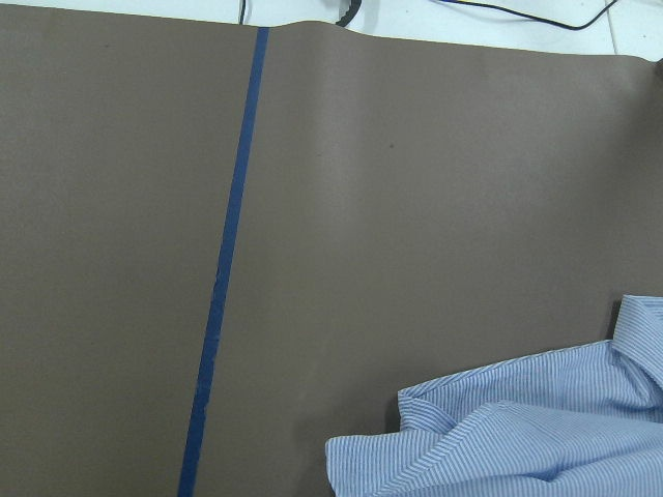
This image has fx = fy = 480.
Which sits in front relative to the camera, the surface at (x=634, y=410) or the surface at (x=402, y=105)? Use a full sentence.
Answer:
In this photo, of the surface at (x=634, y=410) and the surface at (x=402, y=105), the one closer to the camera is the surface at (x=634, y=410).
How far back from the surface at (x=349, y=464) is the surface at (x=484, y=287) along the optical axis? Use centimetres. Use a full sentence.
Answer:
Behind the surface at (x=349, y=464), at a greater camera distance, sits the surface at (x=484, y=287), by 8.8 cm.
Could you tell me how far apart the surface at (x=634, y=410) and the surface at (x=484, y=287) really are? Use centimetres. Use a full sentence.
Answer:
distance from the surface at (x=634, y=410) to the surface at (x=484, y=287) is roughly 12.8 cm
